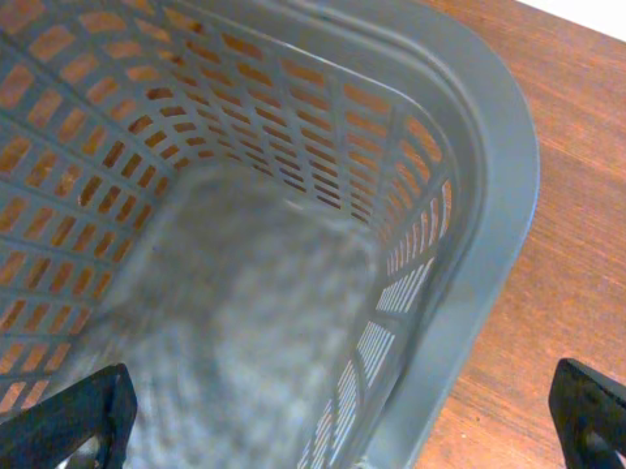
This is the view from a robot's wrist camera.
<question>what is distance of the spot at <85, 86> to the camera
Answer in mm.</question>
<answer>291 mm</answer>
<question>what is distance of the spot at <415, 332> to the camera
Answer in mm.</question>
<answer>134 mm</answer>
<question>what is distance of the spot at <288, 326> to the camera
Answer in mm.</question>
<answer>393 mm</answer>
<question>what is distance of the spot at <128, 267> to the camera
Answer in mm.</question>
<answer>423 mm</answer>
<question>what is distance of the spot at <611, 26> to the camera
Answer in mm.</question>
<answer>430 mm</answer>
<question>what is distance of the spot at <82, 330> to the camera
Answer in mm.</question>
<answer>417 mm</answer>
